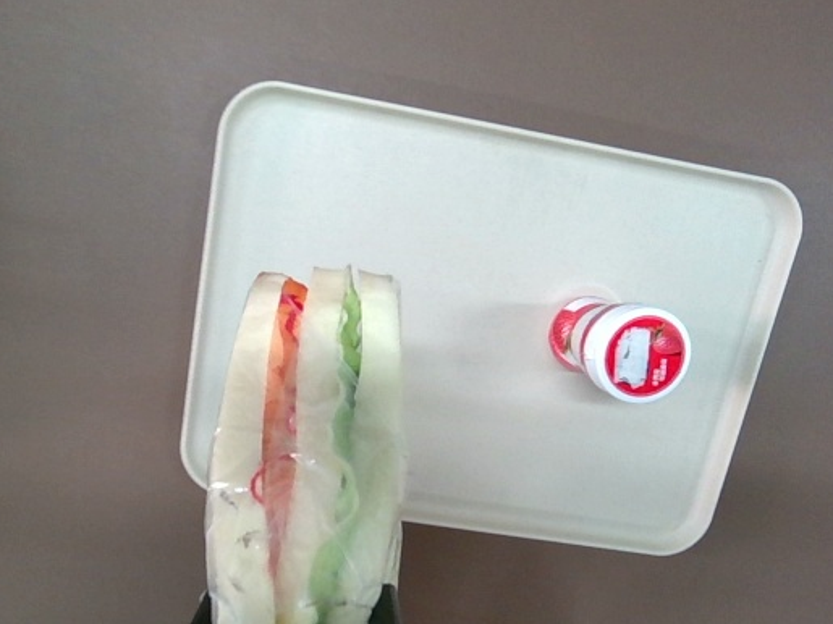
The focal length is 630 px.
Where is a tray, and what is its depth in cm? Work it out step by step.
Pixel: (500, 223)
Endpoints: (450, 525), (518, 130)
Span in the image = √((518 − 450)² + (525 − 130)²) = 401 px
Physical span ≈ 26.8 cm
Distance from the camera = focal length × physical span / span in the image = 630 × 26.8 / 401 = 42.1 cm
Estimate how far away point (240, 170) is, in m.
0.39
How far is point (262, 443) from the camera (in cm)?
14.9
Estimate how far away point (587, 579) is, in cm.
46.7
